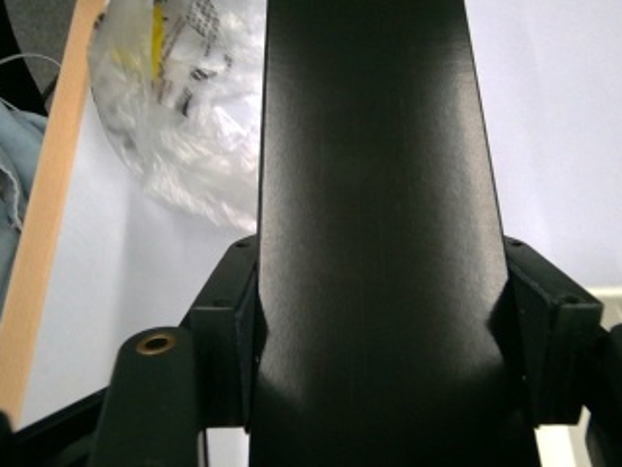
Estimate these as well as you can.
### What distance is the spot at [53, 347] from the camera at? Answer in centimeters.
About 27 centimeters

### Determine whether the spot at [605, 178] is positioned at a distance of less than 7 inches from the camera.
No

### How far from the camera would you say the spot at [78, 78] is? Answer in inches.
About 14 inches

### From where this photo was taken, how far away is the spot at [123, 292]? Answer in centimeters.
About 29 centimeters

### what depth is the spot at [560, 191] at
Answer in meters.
About 0.33 meters

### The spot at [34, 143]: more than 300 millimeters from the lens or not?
Yes

